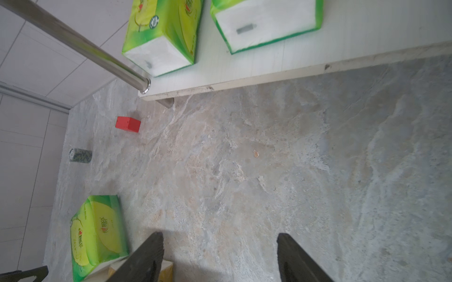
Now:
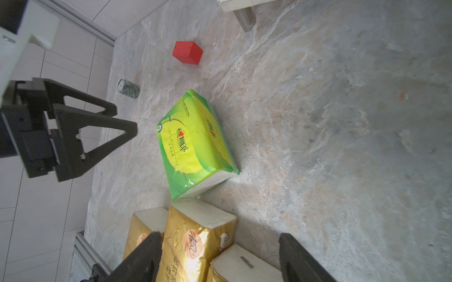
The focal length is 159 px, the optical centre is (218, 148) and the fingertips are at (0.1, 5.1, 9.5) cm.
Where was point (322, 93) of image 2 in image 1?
[217, 153]
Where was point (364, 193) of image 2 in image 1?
[248, 224]
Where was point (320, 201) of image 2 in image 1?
[226, 235]
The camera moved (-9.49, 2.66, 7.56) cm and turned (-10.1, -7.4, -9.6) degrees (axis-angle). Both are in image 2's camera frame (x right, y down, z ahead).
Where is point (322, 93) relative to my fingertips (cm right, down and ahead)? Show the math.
Same point in image 1: (217, 153)
Lens distortion: small
With the camera's turn undone = (217, 153) rotated by (10.1, 7.4, 9.6) degrees = (239, 126)
Shift in x = 239 - 322 = -83 px
Pixels from centre = 239 - 218 = 21 px
Depth = (focal length × move right - pixels from centre × move ahead) / shift = (159 × (-9.49) - 21 × 7.56) / (-83) = (-1508.91 - 158.76) / (-83) = -1667.67 / (-83) = 20.1 cm
Right of the camera ≈ 13.2 cm
Down from the camera ≈ -6.6 cm
From the fingertips = (right, down, depth) - fingertips = (13.2, -6.6, 20.1) - (0.1, 5.1, 9.5) = (13.1, -11.7, 10.6) cm
Would the fingertips close on that exact spot? no
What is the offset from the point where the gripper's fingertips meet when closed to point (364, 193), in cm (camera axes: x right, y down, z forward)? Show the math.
Same point in image 1: (248, 224)
Lens distortion: small
With the camera's turn undone = (248, 224) rotated by (10.1, 7.4, 9.6) degrees = (257, 199)
Shift in x = 257 - 364 = -107 px
Pixels from centre = 257 - 218 = 39 px
Depth = (focal length × move right - pixels from centre × move ahead) / shift = (159 × (-9.49) - 39 × 7.56) / (-107) = (-1508.91 - 294.84) / (-107) = -1803.75 / (-107) = 16.9 cm
Right of the camera ≈ 15.6 cm
Down from the camera ≈ 4.4 cm
From the fingertips = (right, down, depth) - fingertips = (15.6, 4.4, 16.9) - (0.1, 5.1, 9.5) = (15.5, -0.7, 7.4) cm
Would the fingertips close on that exact spot? no
